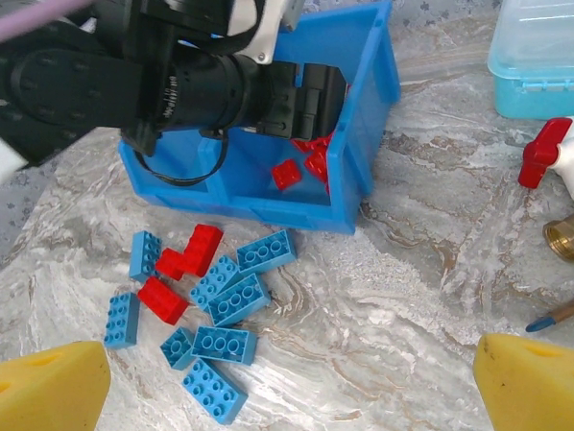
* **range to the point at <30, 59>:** 166 mm.
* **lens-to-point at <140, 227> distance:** 552 mm.
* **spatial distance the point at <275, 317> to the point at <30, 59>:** 312 mm.
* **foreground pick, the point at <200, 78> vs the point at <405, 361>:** The point at <200, 78>.
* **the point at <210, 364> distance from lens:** 390 mm.
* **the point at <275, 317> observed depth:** 400 mm.
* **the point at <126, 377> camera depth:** 438 mm.
